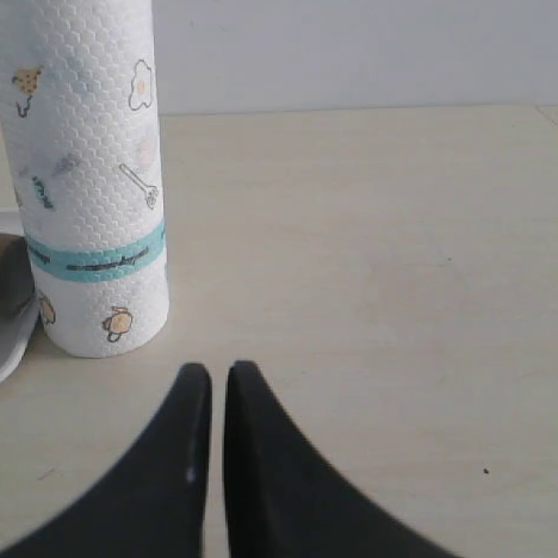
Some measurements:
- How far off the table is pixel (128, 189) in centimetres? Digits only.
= 11.4
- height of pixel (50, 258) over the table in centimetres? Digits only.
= 7.3
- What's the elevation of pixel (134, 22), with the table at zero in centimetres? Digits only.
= 19.6
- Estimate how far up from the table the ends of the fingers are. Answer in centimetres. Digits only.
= 17.3
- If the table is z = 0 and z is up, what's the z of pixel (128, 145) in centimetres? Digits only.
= 13.9
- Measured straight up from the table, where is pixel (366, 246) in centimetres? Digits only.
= 0.0
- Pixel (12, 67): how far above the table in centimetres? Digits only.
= 18.1
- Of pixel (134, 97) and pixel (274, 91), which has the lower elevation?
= pixel (274, 91)
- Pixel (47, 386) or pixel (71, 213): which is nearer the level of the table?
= pixel (47, 386)
